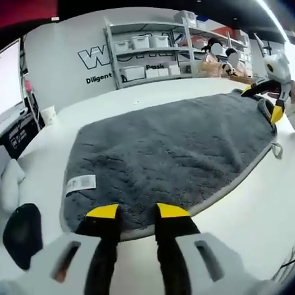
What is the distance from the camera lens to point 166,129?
0.263 m

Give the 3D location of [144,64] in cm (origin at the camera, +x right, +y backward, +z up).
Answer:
(-3.7, -238.3, 178.7)

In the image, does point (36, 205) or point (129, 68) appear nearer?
point (36, 205)

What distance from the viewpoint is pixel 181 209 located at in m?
0.097

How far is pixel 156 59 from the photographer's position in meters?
2.409

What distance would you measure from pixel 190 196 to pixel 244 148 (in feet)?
0.457

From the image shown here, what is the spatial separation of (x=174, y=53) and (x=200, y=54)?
0.729 metres

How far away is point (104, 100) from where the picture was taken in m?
0.683

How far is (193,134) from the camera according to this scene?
234 millimetres

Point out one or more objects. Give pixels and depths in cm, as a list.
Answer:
- white table (232, 216): 10.1 cm
- grey binding (229, 188): 12.9 cm
- grey towel (170, 153): 19.7 cm
- label (81, 183): 15.9 cm

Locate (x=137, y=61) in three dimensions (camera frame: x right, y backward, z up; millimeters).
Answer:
(-176, -2301, 1820)

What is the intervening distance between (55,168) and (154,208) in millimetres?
206

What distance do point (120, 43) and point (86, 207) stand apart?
7.991 feet

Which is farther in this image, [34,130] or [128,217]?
[34,130]

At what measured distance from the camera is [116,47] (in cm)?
168.1

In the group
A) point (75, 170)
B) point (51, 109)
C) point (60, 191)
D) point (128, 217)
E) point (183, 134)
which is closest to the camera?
point (128, 217)

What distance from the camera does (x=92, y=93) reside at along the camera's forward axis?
2315 mm

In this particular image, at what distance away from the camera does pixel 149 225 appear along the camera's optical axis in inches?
4.33
